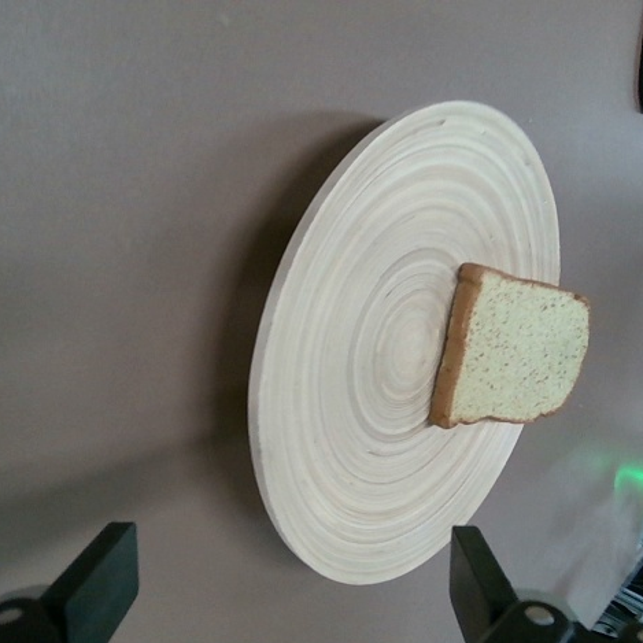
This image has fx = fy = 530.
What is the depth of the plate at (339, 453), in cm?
29.7
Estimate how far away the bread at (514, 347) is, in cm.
39.8
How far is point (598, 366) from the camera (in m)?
0.662
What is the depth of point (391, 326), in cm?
33.4
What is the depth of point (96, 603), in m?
0.125
